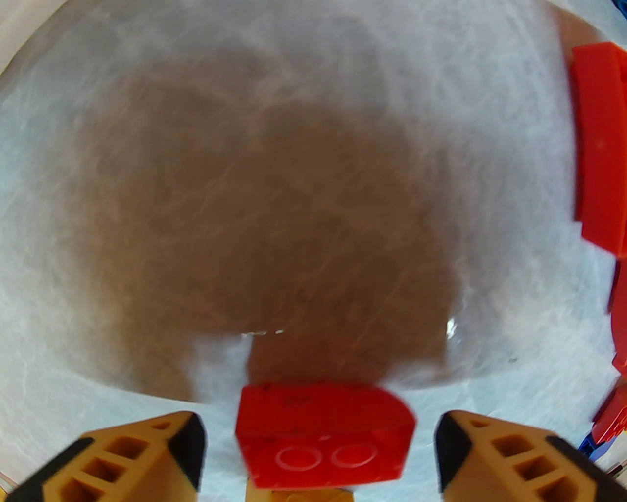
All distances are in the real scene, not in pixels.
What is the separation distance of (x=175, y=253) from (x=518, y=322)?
11.0cm

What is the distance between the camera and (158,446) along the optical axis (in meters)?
0.064

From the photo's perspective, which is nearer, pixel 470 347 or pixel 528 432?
pixel 528 432

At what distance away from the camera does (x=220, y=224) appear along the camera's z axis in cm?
7.9

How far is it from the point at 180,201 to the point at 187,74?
3.3cm

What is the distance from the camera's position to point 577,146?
7.3 cm

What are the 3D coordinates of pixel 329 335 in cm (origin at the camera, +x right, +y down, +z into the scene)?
(0.5, 2.0, 9.2)

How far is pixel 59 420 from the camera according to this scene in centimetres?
11.0

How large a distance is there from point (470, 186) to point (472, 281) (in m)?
0.028

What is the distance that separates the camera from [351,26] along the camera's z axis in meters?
0.062

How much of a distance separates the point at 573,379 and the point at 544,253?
0.274ft

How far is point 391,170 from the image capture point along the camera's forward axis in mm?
76

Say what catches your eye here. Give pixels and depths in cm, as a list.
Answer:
- red brick (323, 427): 7.8 cm

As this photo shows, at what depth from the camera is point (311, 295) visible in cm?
8.7

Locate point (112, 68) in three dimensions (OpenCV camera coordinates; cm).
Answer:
(-5.3, -5.2, 6.2)

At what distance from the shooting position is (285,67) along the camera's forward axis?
0.066 m
